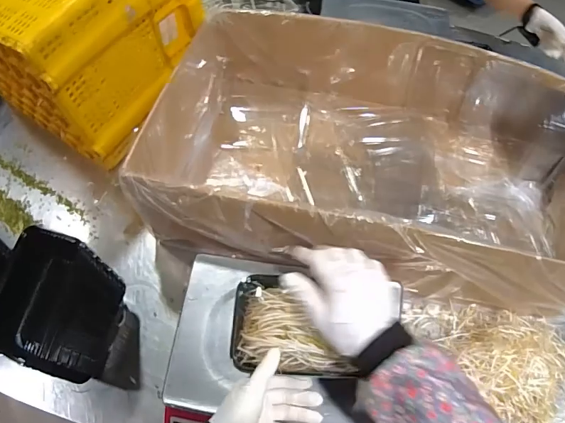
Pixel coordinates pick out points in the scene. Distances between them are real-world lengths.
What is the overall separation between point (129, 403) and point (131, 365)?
6.3 centimetres

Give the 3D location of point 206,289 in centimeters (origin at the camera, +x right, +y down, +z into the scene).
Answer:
(-10.6, 10.8, 59.6)

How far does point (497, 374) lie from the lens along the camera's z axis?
0.561 metres

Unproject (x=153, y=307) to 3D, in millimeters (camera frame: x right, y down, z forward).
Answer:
(-214, 155, 691)

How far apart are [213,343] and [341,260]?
228mm

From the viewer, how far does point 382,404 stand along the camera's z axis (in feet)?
1.257

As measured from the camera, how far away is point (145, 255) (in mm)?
740

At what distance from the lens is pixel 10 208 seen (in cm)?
79.0

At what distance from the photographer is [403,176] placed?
0.761 metres

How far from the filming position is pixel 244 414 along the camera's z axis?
1.356 ft

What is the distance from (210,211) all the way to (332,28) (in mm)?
428

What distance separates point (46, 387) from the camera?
62.0cm

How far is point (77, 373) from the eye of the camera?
54.4 cm

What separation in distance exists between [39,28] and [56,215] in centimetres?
37.9

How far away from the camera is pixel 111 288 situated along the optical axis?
1.976 feet

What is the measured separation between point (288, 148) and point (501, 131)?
448mm

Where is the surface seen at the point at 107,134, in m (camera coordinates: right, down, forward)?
(-0.316, -0.143, 0.741)

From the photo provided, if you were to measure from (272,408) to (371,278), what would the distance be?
0.191 meters
